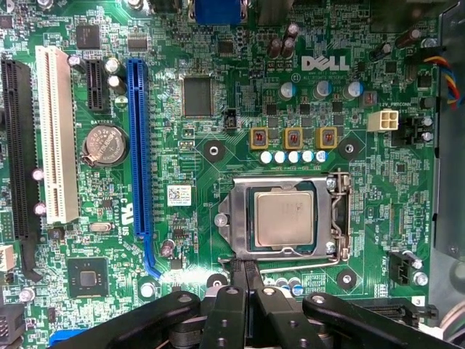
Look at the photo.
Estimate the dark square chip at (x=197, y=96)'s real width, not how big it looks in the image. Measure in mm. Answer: It measures about 14 mm.
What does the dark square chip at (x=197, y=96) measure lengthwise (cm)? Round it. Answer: around 2 cm
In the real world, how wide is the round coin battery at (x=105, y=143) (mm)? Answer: Just about 23 mm.
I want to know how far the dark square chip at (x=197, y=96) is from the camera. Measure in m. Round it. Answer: About 0.15 m from the camera.
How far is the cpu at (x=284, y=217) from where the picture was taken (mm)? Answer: It's about 157 mm away.
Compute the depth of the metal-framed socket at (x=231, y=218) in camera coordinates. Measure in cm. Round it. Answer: The depth is 16 cm.
